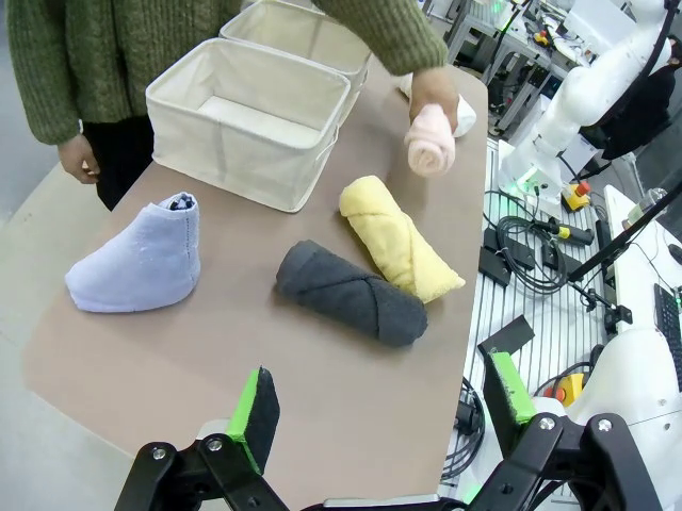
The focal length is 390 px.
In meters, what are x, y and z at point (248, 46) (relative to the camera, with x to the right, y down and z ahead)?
(-0.160, -0.381, 0.603)

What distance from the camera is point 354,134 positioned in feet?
2.470

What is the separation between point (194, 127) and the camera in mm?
503

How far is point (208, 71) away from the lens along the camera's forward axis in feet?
2.083

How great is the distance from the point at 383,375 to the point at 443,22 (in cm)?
280.8

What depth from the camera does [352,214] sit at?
59.1cm

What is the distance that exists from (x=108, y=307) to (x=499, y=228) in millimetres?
866

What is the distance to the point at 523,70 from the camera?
8.057 ft

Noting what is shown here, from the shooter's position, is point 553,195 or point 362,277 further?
point 553,195

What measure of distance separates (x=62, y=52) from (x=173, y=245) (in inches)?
18.03

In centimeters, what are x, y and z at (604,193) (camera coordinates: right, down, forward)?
(94.4, -23.8, 113.2)

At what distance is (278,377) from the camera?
483mm

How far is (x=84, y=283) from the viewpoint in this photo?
1.375ft

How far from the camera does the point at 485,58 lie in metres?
2.718

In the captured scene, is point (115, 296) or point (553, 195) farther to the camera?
point (553, 195)

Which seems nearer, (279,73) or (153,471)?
(153,471)

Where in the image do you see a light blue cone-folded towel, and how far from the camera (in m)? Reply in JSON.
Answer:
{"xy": [143, 261], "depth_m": 0.384}

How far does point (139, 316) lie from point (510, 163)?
1.032 metres
